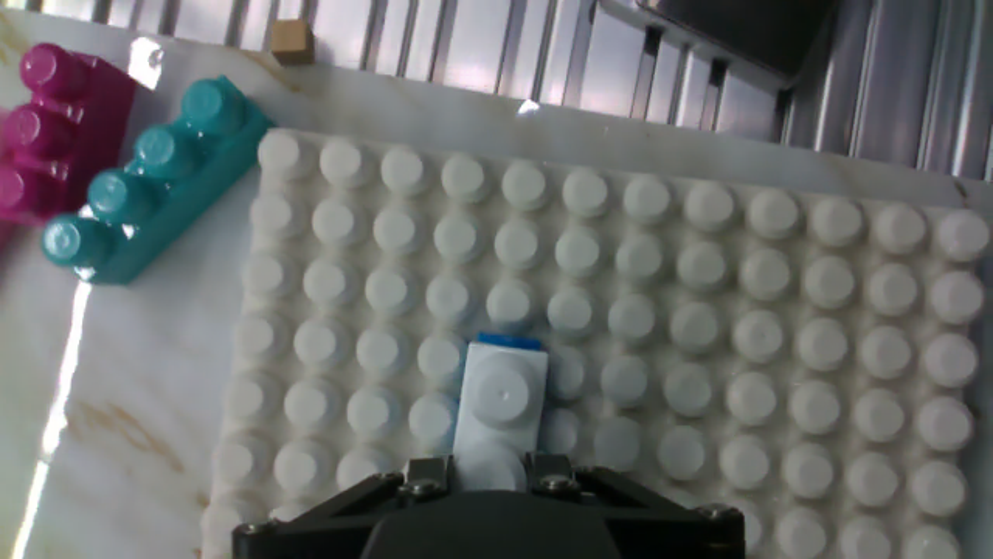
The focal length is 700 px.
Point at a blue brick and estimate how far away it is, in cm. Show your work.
Location: (149, 196)
Edge pixels: (73, 268), (249, 100)
Size in the image = sqrt((249 - 73)^2 + (268 - 100)^2) = 243 px
True size: about 12.1 cm
Depth = focal length * true size / size in the image = 700 * 12.1 / 243 = 34.9 cm
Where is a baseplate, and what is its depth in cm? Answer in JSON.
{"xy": [750, 312], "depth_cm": 36.0}
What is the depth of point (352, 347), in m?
0.36
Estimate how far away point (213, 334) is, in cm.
39.9
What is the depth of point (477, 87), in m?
0.41
